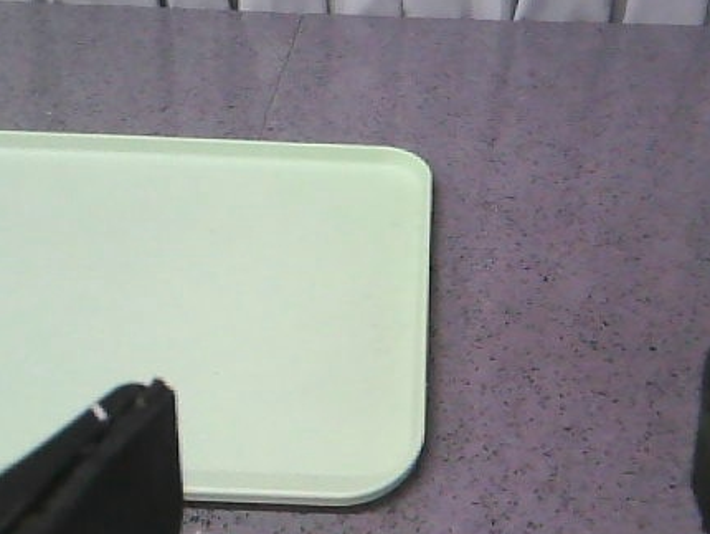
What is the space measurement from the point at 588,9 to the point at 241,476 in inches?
20.85

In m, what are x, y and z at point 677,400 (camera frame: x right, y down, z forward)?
(0.151, 0.062, 0.376)

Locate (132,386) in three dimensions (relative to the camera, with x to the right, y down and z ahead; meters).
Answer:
(-0.030, 0.016, 0.114)

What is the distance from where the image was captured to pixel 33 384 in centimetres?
39.5

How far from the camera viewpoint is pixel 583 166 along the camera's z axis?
53.0 centimetres

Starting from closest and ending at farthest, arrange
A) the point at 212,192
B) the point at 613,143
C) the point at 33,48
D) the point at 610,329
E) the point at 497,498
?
the point at 497,498 < the point at 610,329 < the point at 212,192 < the point at 613,143 < the point at 33,48

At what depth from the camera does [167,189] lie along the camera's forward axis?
20.22 inches

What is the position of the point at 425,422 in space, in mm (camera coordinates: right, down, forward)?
(31, 69, 365)

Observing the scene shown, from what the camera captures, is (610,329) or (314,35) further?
(314,35)

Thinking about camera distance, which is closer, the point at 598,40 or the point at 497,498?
the point at 497,498

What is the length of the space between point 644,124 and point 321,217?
25.4 cm

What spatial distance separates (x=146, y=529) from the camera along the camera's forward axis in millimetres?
109

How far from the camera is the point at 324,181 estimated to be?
1.698 feet

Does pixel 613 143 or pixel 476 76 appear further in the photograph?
pixel 476 76

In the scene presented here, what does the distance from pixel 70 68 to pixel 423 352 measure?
1.332 feet

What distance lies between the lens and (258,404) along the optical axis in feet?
1.250

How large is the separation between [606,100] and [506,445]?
13.27 inches

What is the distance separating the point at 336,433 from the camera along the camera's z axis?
14.41 inches

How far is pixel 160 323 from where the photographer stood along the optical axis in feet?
1.390

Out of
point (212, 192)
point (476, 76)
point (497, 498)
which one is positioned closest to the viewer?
point (497, 498)

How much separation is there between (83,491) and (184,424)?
0.950 feet

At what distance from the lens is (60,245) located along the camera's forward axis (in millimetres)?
473

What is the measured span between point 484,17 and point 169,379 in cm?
46.5
